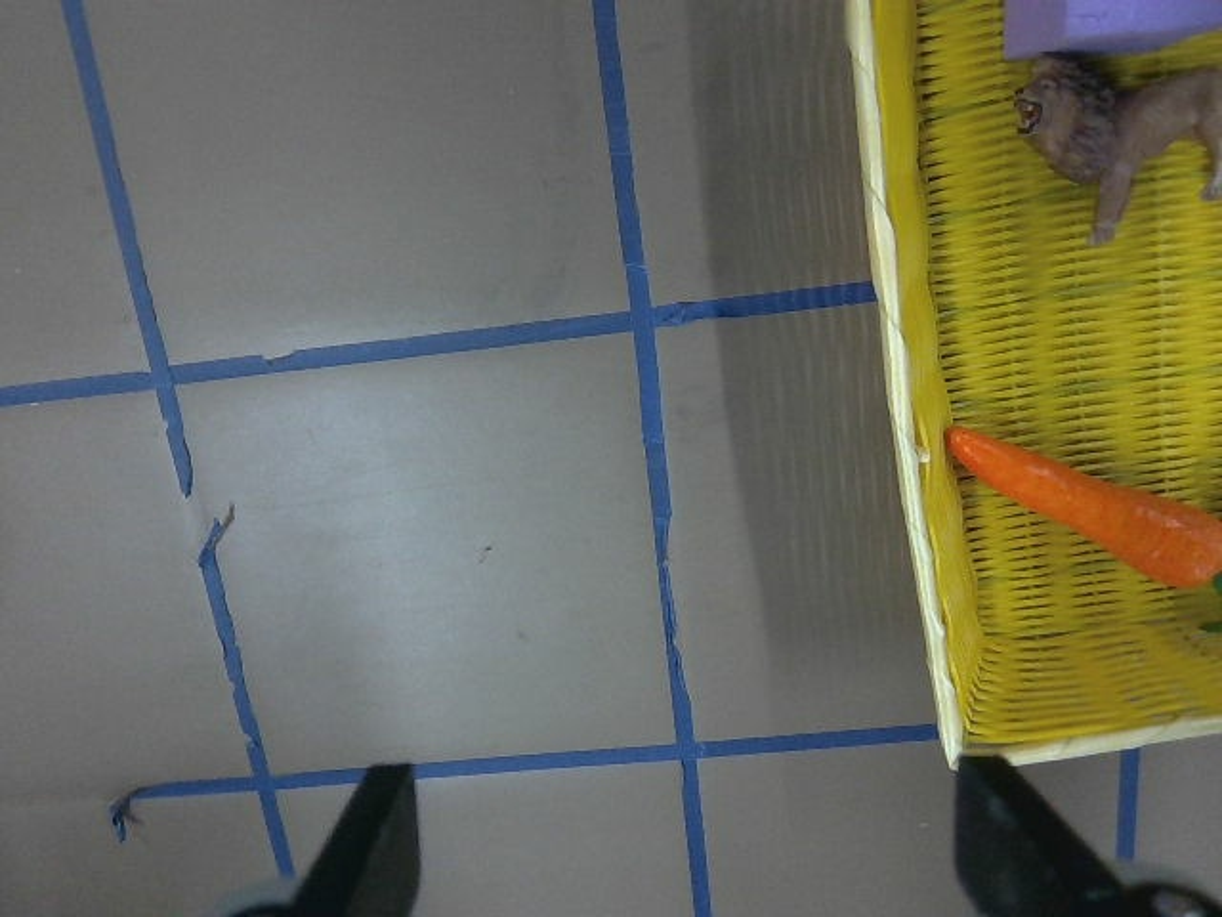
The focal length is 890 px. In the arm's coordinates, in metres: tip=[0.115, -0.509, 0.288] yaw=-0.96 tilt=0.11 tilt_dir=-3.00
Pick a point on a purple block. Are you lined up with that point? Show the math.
Purple block: pixel (1104, 27)
Where the gripper would land: (672, 460)
Error right in the picture ≈ 0.159 m
Error up in the picture ≈ 0.176 m
Picture right, in the arm's axes = (cos(yaw), sin(yaw)) = (cos(-0.96), sin(-0.96)) = (0.574, -0.819)
Picture up, in the arm's axes = (-sin(yaw), cos(yaw)) = (0.819, 0.574)
Move = error right × picture right + error up × picture up = 0.159 × (0.574, -0.819) + 0.176 × (0.819, 0.574) = (0.235, -0.029) m
Target = tip + move = (0.115, -0.509) + (0.235, -0.029) = (0.350, -0.538) m
Distance to move = √(0.235² + (-0.029)²) = 0.237 m
Lined up (within 0.02 m)? 0.237 ≥ 0.02, so no
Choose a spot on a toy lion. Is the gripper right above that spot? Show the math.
Toy lion: pixel (1096, 132)
Where the gripper would land: (672, 460)
Error right in the picture ≈ 0.172 m
Error up in the picture ≈ 0.143 m
Picture right, in the arm's axes = (cos(yaw), sin(yaw)) = (cos(-0.96), sin(-0.96)) = (0.574, -0.819)
Picture up, in the arm's axes = (-sin(yaw), cos(yaw)) = (0.819, 0.574)
Move = error right × picture right + error up × picture up = 0.172 × (0.574, -0.819) + 0.143 × (0.819, 0.574) = (0.216, -0.059) m
Target = tip + move = (0.115, -0.509) + (0.216, -0.059) = (0.331, -0.568) m
Distance to move = √(0.216² + (-0.059)²) = 0.224 m
Lined up (within 0.02 m)? 0.224 ≥ 0.02, so no
